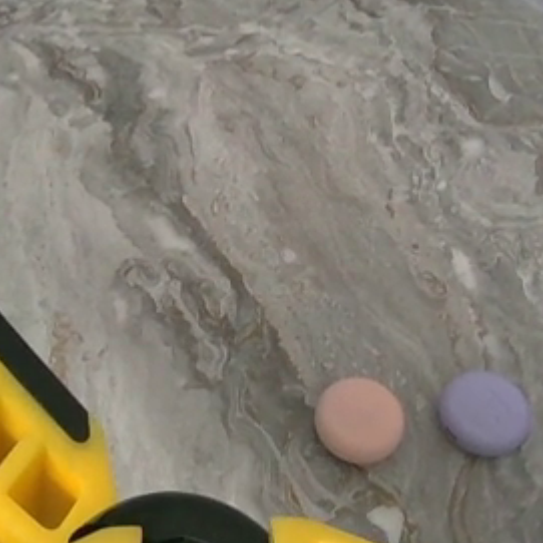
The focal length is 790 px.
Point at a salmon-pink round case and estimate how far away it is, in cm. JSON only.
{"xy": [359, 421], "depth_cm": 43.1}
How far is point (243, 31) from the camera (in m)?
0.65
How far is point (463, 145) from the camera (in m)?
0.57
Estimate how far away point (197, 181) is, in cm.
55.5
